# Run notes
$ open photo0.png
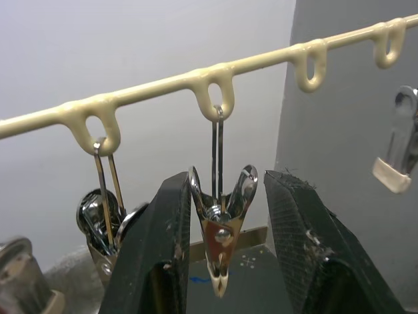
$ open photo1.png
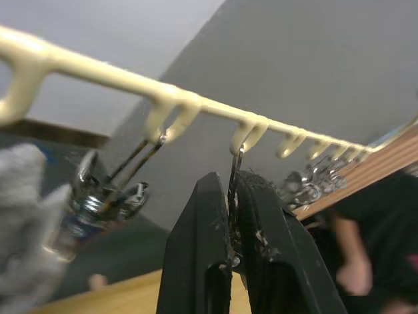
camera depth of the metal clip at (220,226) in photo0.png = 10.3 centimetres
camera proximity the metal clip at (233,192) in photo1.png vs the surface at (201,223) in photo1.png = the surface at (201,223) in photo1.png
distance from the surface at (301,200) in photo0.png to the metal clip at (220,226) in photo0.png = 3.9 centimetres
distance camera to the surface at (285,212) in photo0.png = 8.0 centimetres
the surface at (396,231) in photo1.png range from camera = 84.1 centimetres
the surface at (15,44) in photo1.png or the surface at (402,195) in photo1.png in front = the surface at (15,44) in photo1.png
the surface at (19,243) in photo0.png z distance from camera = 12.0 centimetres
